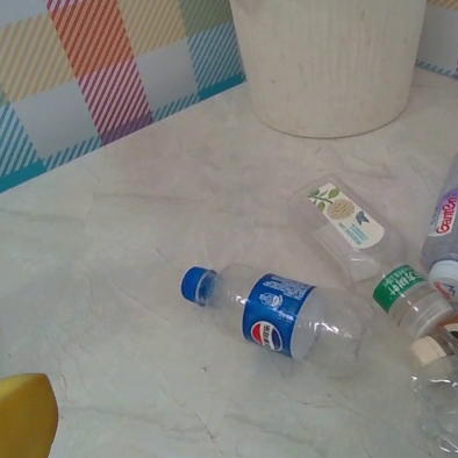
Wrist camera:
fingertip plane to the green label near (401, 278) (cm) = 23.1
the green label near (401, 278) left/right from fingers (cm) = right by 9.6
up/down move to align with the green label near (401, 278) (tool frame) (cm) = down by 12.1
